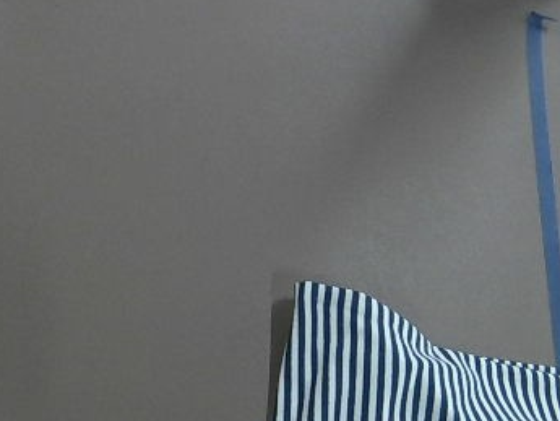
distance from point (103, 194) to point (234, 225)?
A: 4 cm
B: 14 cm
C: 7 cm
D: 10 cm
C

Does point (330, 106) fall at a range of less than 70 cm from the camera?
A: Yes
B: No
A

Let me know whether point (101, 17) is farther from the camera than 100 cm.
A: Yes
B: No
B

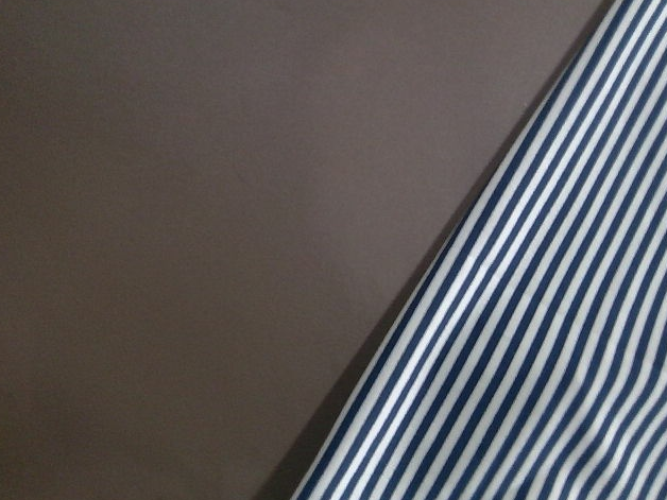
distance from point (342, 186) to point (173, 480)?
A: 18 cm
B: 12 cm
B

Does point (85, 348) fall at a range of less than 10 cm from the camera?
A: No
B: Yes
A

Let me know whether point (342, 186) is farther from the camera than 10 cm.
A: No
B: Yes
B

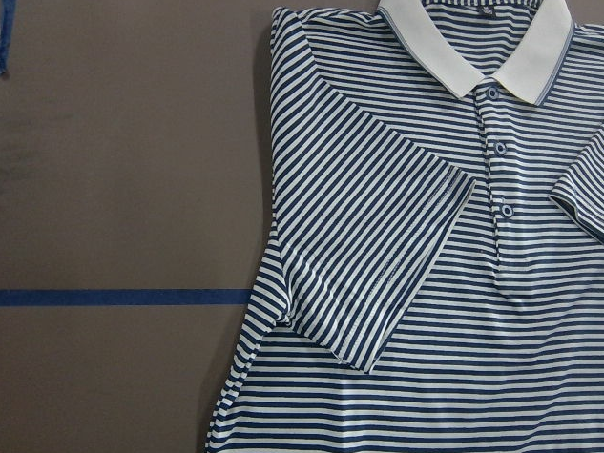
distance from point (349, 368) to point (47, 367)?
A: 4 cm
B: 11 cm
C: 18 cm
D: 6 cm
C

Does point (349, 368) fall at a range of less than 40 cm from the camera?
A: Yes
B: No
A

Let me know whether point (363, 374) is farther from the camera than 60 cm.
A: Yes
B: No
B

